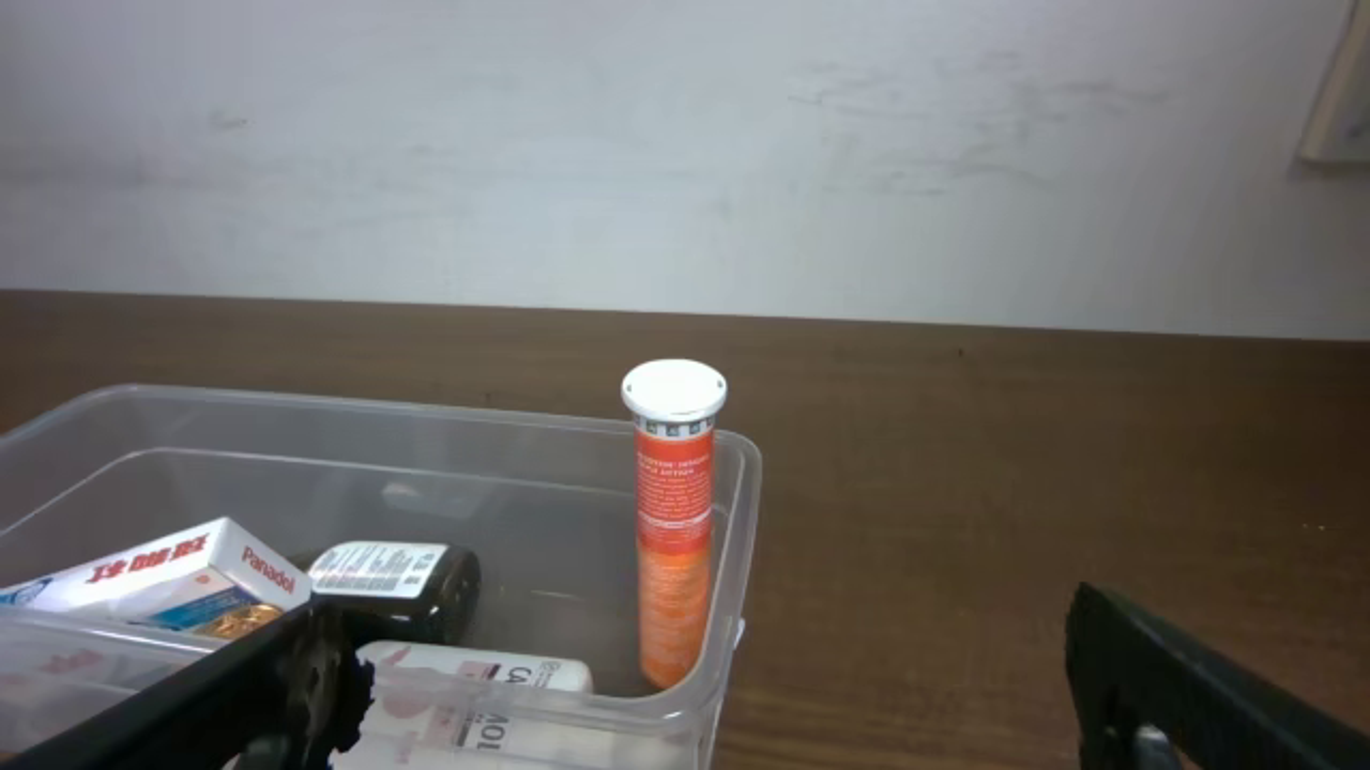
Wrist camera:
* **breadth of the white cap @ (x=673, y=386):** 34 mm
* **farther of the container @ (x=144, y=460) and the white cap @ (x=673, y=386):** the container
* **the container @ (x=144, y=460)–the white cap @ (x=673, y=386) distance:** 287 mm
